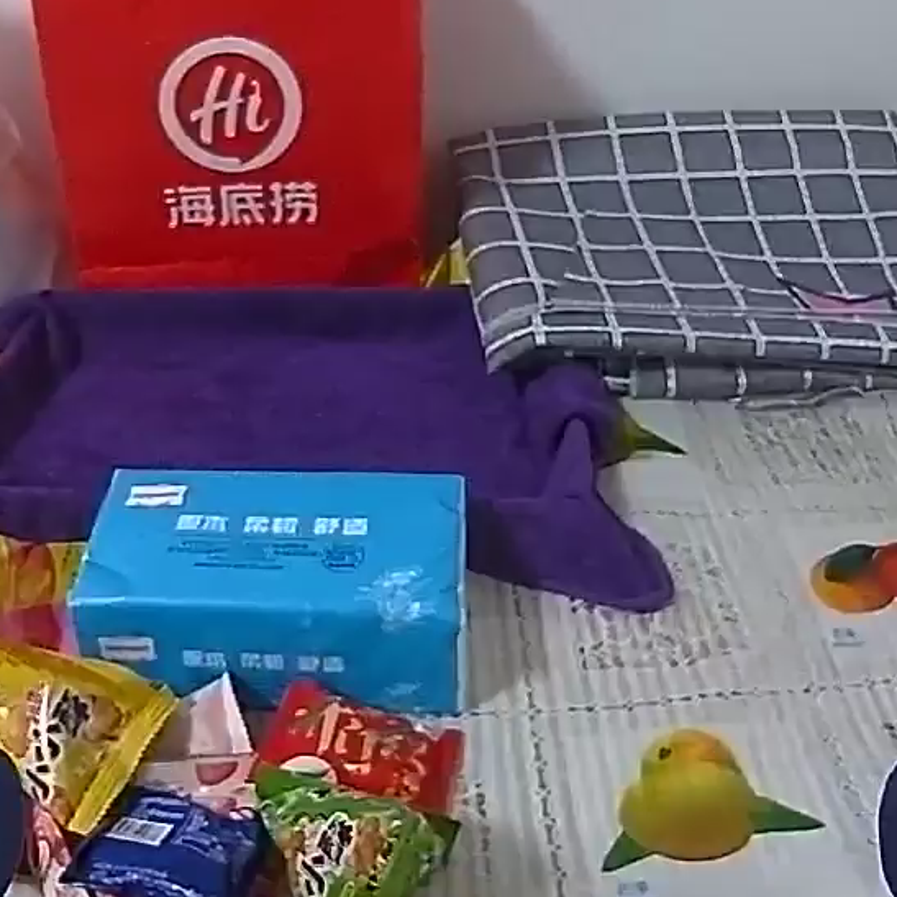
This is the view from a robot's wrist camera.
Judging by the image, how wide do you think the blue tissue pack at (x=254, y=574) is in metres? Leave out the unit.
0.097
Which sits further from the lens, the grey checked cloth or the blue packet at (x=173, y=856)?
grey checked cloth
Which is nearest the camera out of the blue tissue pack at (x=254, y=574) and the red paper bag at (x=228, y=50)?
blue tissue pack
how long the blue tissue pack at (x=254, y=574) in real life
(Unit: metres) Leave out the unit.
0.154
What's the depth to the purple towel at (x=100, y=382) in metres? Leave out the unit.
0.590
